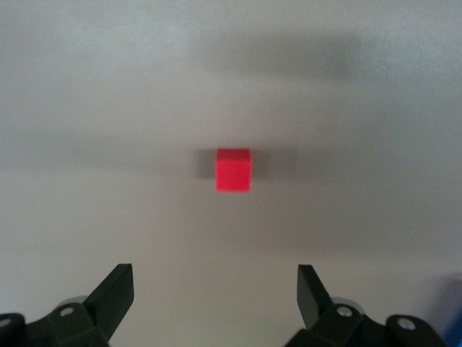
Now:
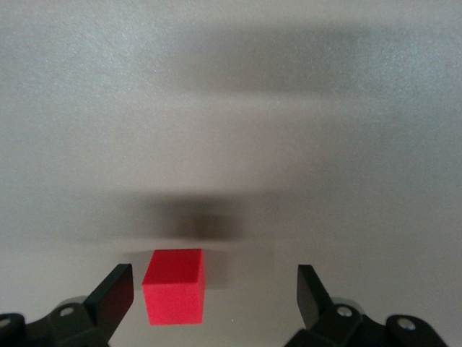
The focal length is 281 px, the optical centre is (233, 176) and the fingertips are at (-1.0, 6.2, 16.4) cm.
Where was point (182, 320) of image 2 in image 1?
[238, 188]
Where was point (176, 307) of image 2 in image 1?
[234, 178]
